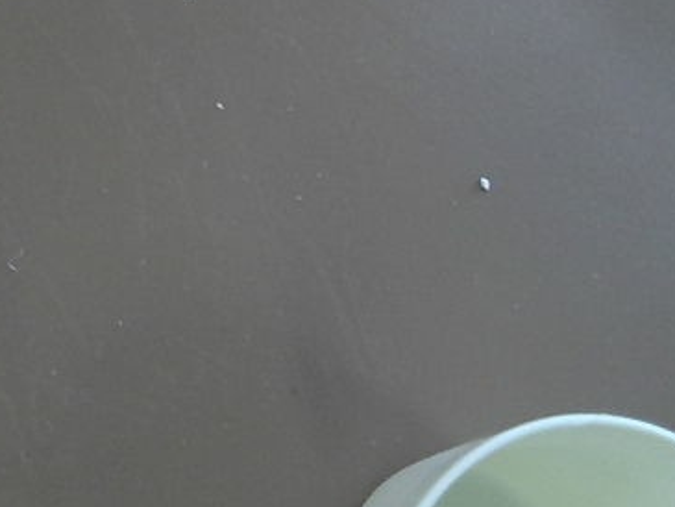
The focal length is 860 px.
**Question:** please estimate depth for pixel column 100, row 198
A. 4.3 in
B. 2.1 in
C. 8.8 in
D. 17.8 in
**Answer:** C.

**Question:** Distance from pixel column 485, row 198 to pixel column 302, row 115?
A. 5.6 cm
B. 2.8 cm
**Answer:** A.

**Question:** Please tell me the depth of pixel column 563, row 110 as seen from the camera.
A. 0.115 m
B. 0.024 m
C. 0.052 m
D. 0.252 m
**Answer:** D.

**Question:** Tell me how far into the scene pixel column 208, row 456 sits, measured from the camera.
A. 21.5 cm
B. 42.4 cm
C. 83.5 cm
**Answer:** A.

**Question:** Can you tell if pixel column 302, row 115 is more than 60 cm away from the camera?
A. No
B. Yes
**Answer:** A.

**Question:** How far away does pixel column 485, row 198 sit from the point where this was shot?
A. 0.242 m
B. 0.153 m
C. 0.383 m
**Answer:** A.

